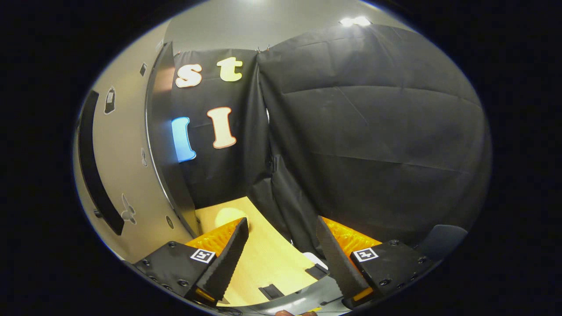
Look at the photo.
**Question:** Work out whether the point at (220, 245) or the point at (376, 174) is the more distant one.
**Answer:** the point at (376, 174)

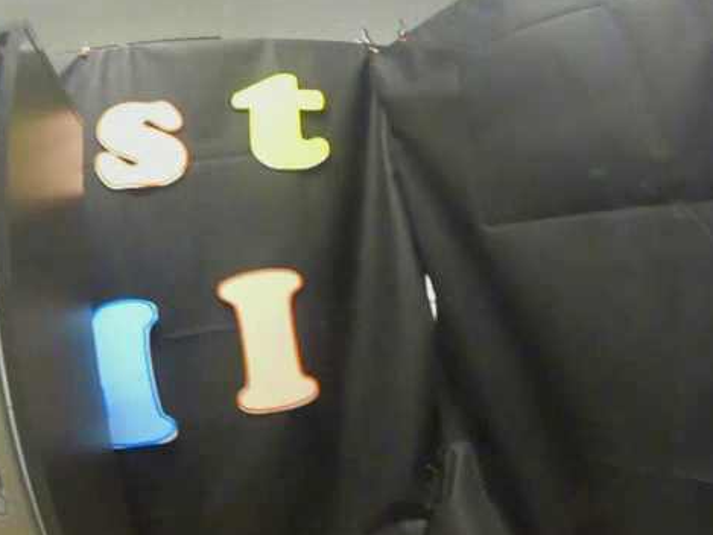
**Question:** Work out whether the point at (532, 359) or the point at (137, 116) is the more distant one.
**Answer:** the point at (137, 116)

